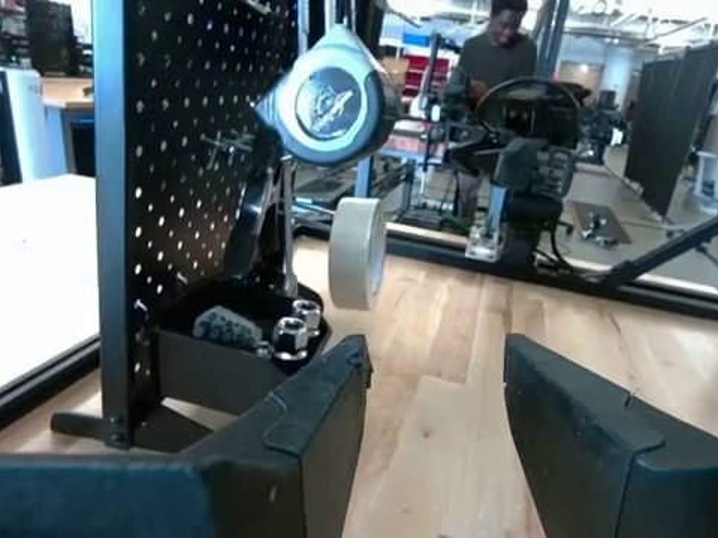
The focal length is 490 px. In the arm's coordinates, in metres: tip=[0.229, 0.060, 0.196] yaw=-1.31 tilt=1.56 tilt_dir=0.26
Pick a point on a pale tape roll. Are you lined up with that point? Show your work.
Pale tape roll: pixel (358, 229)
Spot straight below the gripper: below the image
Error right in the image ≈ -0.039 m
Error up in the image ≈ 0.339 m
Image right, in the arm's axes = (cos(yaw), sin(yaw)) = (cos(-1.31), sin(-1.31)) = (0.258, -0.966)
Image up, in the arm's axes = (-sin(yaw), cos(yaw)) = (0.966, 0.258)
Move = error right × image right + error up × image up = -0.039 × (0.258, -0.966) + 0.339 × (0.966, 0.258) = (0.317, 0.125) m
Target = tip + move = (0.229, 0.060) + (0.317, 0.125) = (0.546, 0.185) m
Distance to move = √(0.317² + 0.125²) = 0.341 m
Lined up (within 0.02 m)? 0.341 ≥ 0.02, so no
